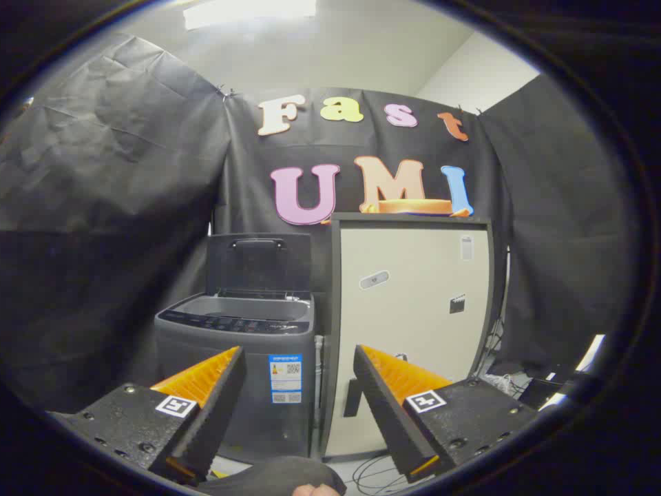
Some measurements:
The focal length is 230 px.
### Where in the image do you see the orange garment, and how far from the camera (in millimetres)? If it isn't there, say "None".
None

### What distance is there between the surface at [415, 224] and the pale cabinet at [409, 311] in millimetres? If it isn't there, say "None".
about 187 mm

